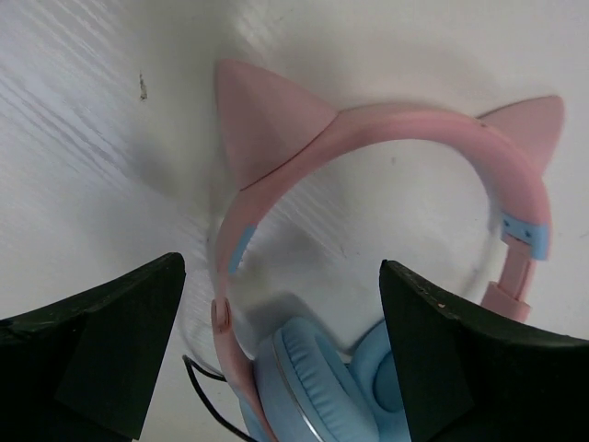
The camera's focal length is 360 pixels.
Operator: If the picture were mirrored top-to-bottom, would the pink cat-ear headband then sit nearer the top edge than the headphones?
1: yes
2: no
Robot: 2
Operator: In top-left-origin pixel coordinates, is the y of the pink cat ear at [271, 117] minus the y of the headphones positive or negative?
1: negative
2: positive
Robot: 1
